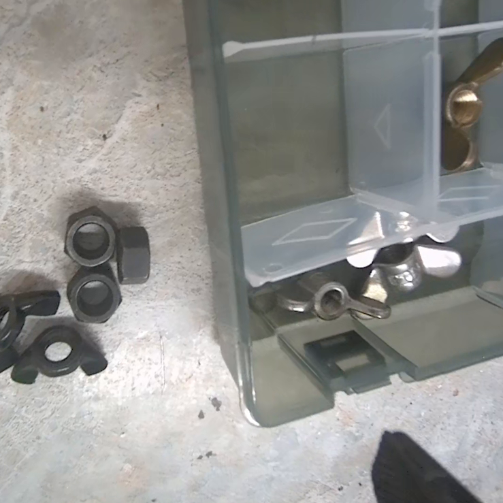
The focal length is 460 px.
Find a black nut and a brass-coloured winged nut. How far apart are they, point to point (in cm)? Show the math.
Black nut: at (91, 229), depth ≈ 19.5 cm
Brass-coloured winged nut: at (463, 104), depth ≈ 21.2 cm
Difference across the image ≈ 17.7 cm
Depth difference = 21.2 - 19.5 = 1.7 cm
Straight-line distance = sqrt(difference across the image^2 + depth difference^2) = sqrt(17.7^2 + 1.7^2) = 17.8 cm
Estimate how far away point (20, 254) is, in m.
0.191
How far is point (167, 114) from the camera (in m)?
0.196
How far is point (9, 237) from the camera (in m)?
0.189
